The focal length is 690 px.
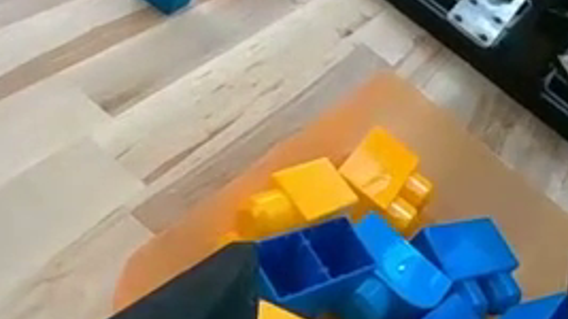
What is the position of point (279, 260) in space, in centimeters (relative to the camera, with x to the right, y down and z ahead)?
(-0.1, 4.8, 32.9)

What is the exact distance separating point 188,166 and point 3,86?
11.0 cm

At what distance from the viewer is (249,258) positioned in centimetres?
9.9

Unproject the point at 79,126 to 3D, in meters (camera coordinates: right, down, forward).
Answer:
(-0.114, -0.019, 0.404)

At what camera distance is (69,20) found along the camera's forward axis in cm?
45.8

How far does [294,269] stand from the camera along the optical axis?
0.331 m

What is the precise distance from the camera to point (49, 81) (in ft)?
1.368

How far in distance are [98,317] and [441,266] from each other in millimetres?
190

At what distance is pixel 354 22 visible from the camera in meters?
0.606

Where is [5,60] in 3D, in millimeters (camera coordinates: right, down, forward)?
(-159, -57, 414)

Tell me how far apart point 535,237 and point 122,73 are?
304 mm

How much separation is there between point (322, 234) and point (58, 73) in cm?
19.4

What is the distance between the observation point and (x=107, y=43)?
459mm

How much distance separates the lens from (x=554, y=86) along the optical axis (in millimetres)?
634

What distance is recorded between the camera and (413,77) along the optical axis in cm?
58.8

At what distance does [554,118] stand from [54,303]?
47.3 centimetres

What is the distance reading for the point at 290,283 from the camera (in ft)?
1.082

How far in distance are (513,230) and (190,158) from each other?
23.5cm
